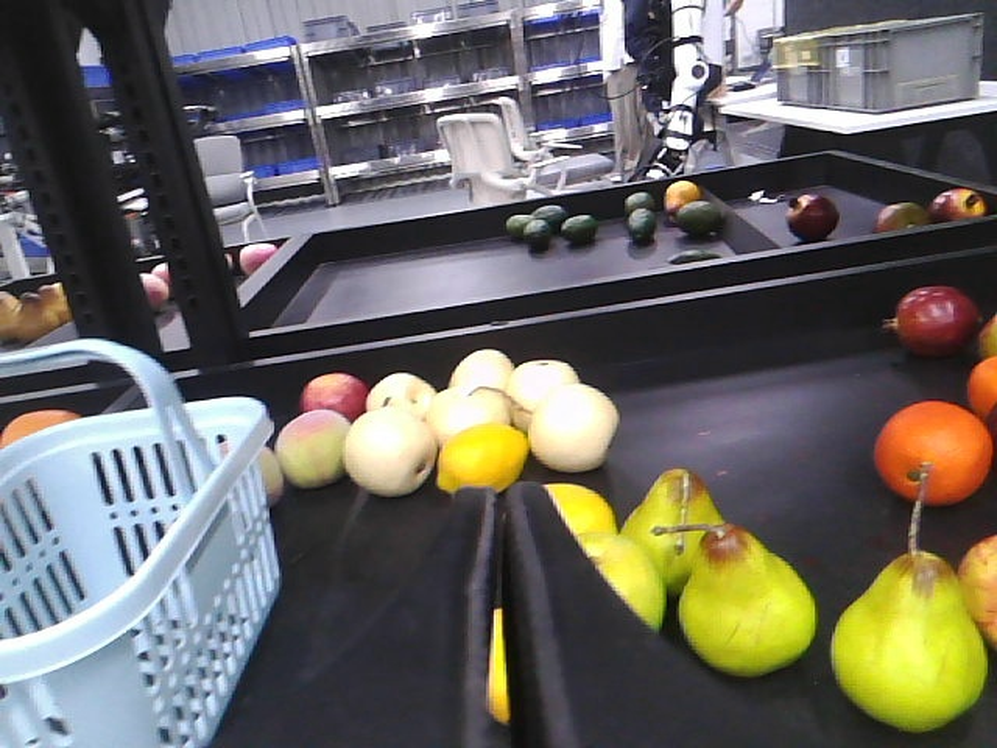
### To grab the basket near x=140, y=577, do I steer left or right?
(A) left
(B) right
A

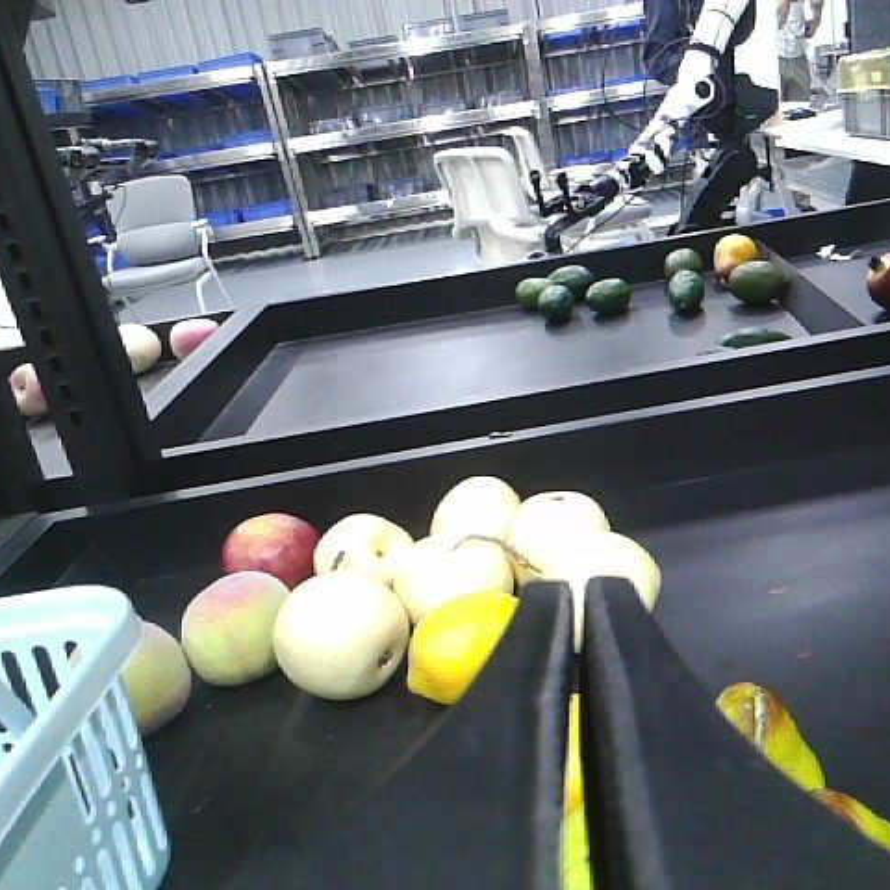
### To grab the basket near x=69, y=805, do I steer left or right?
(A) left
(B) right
A

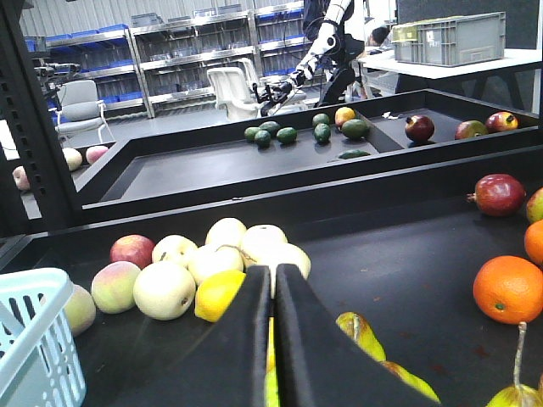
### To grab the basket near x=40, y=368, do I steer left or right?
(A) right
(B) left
B

